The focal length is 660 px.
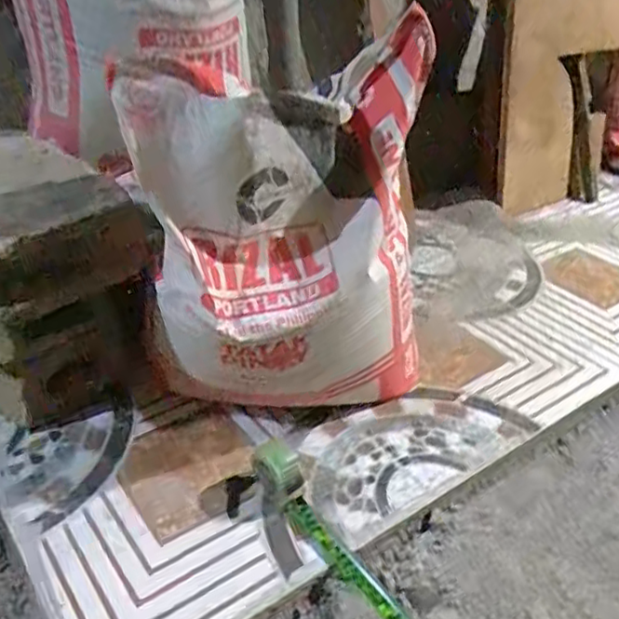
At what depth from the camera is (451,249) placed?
4.071ft

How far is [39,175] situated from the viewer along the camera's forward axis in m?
0.75

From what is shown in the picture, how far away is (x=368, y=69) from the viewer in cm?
75.1

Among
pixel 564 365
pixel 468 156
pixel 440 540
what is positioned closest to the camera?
pixel 440 540

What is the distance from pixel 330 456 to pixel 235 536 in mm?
153

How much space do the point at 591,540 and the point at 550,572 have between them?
0.08 metres

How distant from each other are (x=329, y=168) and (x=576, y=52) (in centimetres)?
88.6

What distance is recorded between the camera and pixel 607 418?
2.988ft

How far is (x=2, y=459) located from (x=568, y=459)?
70.0 cm

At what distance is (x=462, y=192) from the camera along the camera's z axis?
53.20 inches

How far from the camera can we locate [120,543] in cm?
69.0

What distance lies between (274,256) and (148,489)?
0.30m

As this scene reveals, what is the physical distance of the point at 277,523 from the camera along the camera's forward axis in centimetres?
71.1

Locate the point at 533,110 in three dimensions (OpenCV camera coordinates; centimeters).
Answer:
(44.4, -39.4, 131.4)

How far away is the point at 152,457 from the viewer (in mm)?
786

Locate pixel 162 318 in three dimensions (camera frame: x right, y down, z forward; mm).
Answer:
(-170, 11, 765)

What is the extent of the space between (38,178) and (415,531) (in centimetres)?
57.8

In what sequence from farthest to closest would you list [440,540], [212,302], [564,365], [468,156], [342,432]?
1. [468,156]
2. [564,365]
3. [342,432]
4. [440,540]
5. [212,302]

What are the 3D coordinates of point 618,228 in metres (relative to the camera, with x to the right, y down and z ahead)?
(0.638, -0.167, 1.375)

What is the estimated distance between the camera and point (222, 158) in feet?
2.22

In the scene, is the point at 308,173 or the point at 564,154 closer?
the point at 308,173

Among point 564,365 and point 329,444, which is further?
point 564,365

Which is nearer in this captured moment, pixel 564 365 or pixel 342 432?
pixel 342 432
